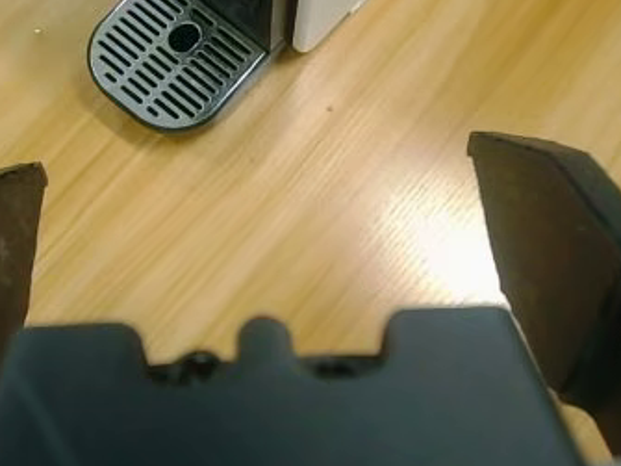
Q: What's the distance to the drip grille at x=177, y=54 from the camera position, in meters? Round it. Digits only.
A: 0.29
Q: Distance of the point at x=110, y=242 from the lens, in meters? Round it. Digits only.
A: 0.30
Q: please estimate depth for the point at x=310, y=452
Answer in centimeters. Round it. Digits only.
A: 5
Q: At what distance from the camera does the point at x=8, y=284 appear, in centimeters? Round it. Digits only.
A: 10
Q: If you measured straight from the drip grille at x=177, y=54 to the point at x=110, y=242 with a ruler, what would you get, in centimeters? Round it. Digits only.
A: 11
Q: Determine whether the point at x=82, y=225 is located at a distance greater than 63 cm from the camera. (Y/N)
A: N
